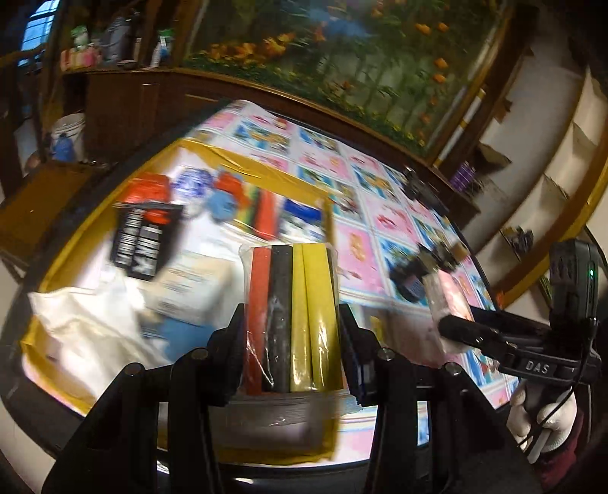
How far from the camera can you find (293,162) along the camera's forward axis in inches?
17.24

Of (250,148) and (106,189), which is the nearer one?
(106,189)

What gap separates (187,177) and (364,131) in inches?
50.36

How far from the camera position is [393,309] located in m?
0.275

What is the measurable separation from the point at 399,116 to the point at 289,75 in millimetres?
731

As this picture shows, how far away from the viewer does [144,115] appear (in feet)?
3.407

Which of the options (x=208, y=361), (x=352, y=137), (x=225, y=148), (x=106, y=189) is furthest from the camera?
(x=352, y=137)

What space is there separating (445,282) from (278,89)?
1325 millimetres

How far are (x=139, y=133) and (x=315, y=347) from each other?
1.605 meters

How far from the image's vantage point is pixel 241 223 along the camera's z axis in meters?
0.247

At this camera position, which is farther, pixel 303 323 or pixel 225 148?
pixel 225 148

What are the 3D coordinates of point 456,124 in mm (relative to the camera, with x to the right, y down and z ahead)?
(1096, -836, 1109)

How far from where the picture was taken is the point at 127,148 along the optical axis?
113.6cm

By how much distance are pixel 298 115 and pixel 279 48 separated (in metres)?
0.431

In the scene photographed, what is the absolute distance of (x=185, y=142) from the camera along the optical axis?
0.906ft

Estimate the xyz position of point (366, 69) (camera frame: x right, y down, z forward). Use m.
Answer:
(0.439, -1.063, 1.028)

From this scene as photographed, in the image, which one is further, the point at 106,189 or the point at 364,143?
the point at 364,143

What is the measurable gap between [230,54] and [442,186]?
158.3 cm

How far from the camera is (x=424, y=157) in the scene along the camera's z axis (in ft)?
4.389

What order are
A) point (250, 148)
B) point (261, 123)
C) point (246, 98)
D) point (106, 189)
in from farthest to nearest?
point (246, 98) > point (261, 123) > point (250, 148) > point (106, 189)

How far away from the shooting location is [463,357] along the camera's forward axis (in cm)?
26.3

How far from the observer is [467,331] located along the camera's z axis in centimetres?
13.5

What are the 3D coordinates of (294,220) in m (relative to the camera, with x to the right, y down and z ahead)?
(0.002, -0.034, 0.268)
